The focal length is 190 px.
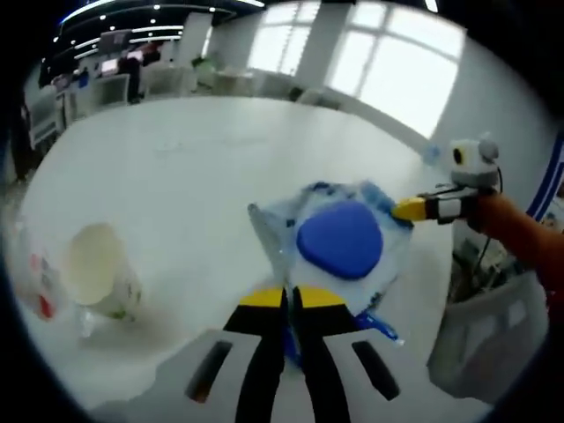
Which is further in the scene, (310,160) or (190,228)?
(310,160)

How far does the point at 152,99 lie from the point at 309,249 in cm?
215.8

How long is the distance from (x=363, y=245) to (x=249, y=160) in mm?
298

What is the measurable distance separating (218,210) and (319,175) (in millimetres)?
242

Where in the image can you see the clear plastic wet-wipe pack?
(338, 242)

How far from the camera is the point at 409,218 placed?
0.665ft

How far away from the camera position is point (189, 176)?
0.287 m

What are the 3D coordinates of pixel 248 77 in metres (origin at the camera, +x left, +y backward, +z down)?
(0.673, -2.456, -2.110)

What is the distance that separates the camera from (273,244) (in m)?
0.140

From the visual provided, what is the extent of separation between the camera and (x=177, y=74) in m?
1.337

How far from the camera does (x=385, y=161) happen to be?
0.704m

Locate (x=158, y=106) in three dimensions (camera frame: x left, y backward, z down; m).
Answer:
(0.557, -0.561, -0.428)

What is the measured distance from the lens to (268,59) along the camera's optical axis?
9.694 feet

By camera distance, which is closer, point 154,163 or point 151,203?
point 151,203

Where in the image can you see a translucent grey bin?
[480,339]

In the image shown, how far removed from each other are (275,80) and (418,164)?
6.837 feet

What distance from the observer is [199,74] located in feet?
7.625

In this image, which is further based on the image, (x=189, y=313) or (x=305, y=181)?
(x=305, y=181)

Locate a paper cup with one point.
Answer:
[101,273]

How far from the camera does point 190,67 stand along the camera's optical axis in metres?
2.261
